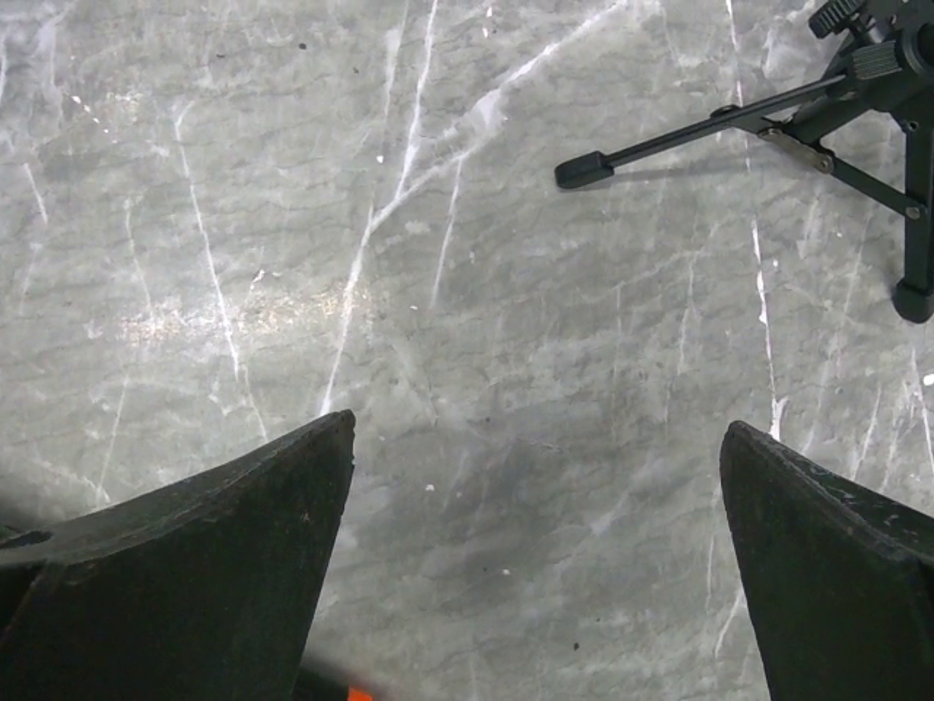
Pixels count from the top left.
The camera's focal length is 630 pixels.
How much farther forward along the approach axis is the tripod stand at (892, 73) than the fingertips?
about 115 millimeters
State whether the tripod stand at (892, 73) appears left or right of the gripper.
right
